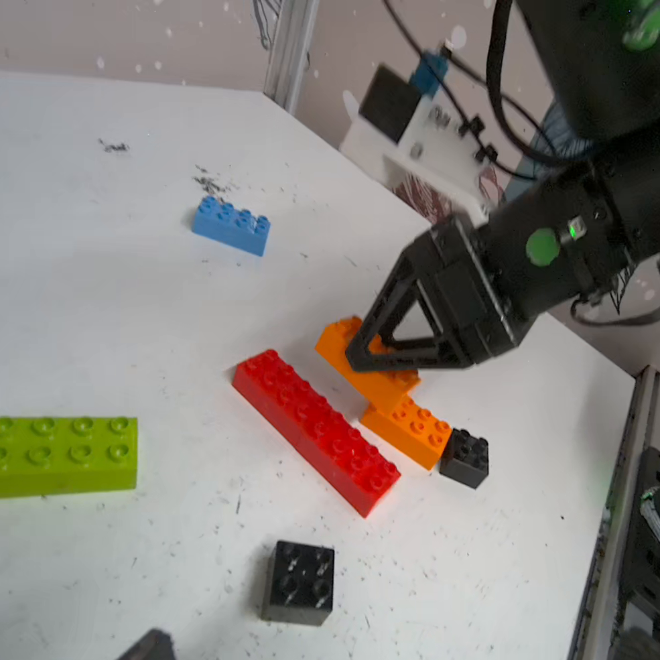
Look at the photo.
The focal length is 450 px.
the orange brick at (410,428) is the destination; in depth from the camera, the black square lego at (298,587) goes farther
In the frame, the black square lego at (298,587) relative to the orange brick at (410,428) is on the left.
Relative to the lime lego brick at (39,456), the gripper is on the right.
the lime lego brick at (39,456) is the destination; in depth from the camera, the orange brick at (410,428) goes closer
